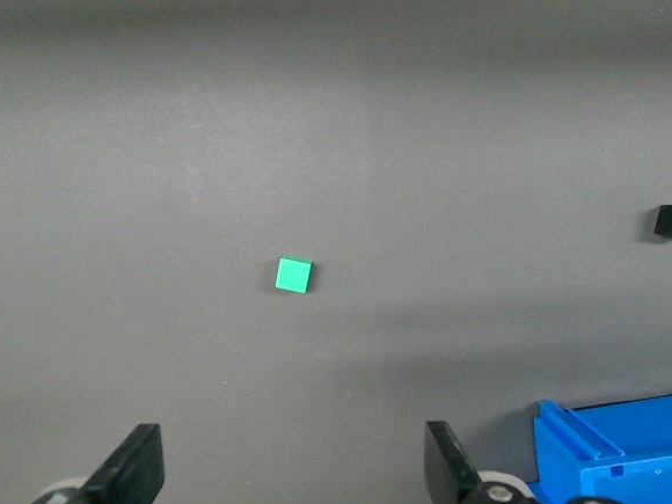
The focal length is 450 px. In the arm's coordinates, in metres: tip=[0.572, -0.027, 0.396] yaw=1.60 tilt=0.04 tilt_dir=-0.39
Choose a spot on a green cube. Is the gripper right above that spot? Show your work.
Green cube: at (292, 274)
Where the gripper would land: (321, 291)
Error right in the image ≈ -0.032 m
Error up in the image ≈ 0.027 m
Image right, in the arm's axes = (cos(yaw), sin(yaw)) = (cos(1.60), sin(1.60)) = (-0.029, 1.000)
Image up, in the arm's axes = (-sin(yaw), cos(yaw)) = (-1.000, -0.029)
Move = error right * image right + error up * image up = -0.032 * (-0.029, 1.000) + 0.027 * (-1.000, -0.029) = (-0.026, -0.033) m
Goal = tip + move = (0.572, -0.027) + (-0.026, -0.033) = (0.546, -0.060) m
Distance to move = sqrt((-0.026)^2 + (-0.033)^2) = 0.042 m
Lined up (within 0.02 m)? 0.042 >= 0.02, so no
